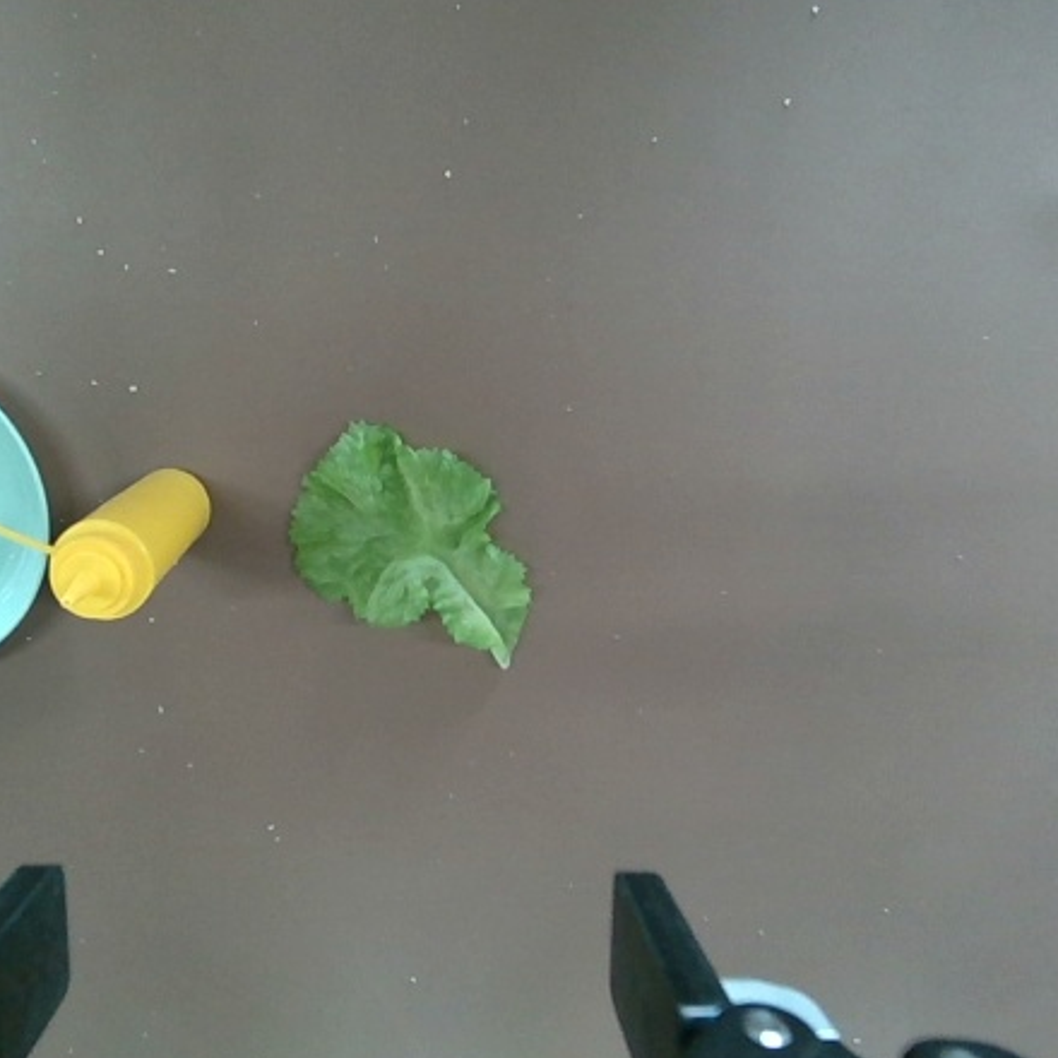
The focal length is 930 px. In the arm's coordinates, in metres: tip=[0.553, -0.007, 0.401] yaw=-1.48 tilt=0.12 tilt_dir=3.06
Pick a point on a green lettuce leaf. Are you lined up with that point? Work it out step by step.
Green lettuce leaf: at (409, 542)
Where the gripper would land: (397, 501)
Error right in the picture ≈ 0.007 m
Error up in the picture ≈ -0.025 m
Picture right, in the arm's axes = (cos(yaw), sin(yaw)) = (cos(-1.48), sin(-1.48)) = (0.091, -0.996)
Picture up, in the arm's axes = (-sin(yaw), cos(yaw)) = (0.996, 0.091)
Move = error right · picture right + error up · picture up = 0.007 · (0.091, -0.996) + (-0.025) · (0.996, 0.091) = (-0.024, -0.009) m
Goal = tip + move = (0.553, -0.007) + (-0.024, -0.009) = (0.529, -0.016) m
Distance to move = √((-0.024)² + (-0.009)²) = 0.026 m
Lined up (within 0.02 m)? 0.026 ≥ 0.02, so no
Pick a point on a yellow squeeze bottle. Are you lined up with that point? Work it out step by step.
Yellow squeeze bottle: at (131, 544)
Where the gripper would land: (397, 501)
Error right in the picture ≈ -0.118 m
Error up in the picture ≈ 0.005 m (as if seen from straight overhead; perspective puts the point's pixel below the landing spot)
Picture right, in the arm's axes = (cos(yaw), sin(yaw)) = (cos(-1.48), sin(-1.48)) = (0.091, -0.996)
Picture up, in the arm's axes = (-sin(yaw), cos(yaw)) = (0.996, 0.091)
Move = error right · picture right + error up · picture up = -0.118 · (0.091, -0.996) + 0.005 · (0.996, 0.091) = (-0.006, 0.118) m
Goal = tip + move = (0.553, -0.007) + (-0.006, 0.118) = (0.547, 0.111) m
Distance to move = √((-0.006)² + 0.118²) = 0.118 m
Lined up (within 0.02 m)? 0.118 ≥ 0.02, so no
